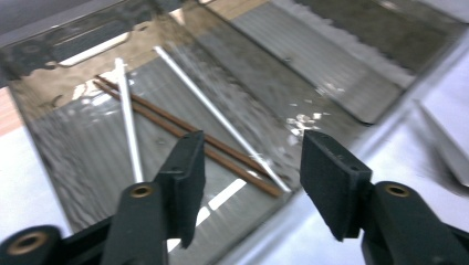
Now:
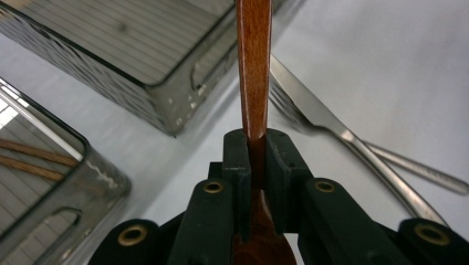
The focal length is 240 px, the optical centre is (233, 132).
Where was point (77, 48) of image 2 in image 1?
[304, 80]
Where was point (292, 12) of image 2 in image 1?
[439, 76]
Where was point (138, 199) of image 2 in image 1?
[301, 209]
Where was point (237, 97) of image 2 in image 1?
[386, 142]
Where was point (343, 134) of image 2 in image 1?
out of view
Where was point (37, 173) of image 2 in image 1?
[224, 165]
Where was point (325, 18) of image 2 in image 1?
out of view
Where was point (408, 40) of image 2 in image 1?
out of view
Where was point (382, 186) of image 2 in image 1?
out of view
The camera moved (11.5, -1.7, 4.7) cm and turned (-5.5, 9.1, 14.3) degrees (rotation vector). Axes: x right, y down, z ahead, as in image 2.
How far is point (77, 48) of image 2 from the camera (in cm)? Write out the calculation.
Match in image 1: (304, 80)
Lens distortion: small
Corrected for the turn = (304, 80) rotated by (5.5, -9.1, -14.3) degrees = (248, 46)
Disparity in x = 248 - 77 = 171 px
Pixels from centre = 248 - 233 = 15 px
Depth = (focal length × move right - pixels from centre × move ahead) / disparity = (240 × 11.5 - 15 × 4.7) / 171 = (2760 - 70.5) / 171 = 2689.5 / 171 = 15.7 cm
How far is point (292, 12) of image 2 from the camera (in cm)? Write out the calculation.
Match in image 1: (439, 76)
Lens distortion: small
Corrected for the turn = (439, 76) rotated by (5.5, -9.1, -14.3) degrees = (366, 17)
Disparity in x = 366 - 292 = 74 px
Pixels from centre = 366 - 233 = 133 px
Depth = (focal length × move right - pixels from centre × move ahead) / disparity = (240 × 11.5 - 133 × 4.7) / 74 = (2760 - 625.1) / 74 = 2134.9 / 74 = 28.9 cm
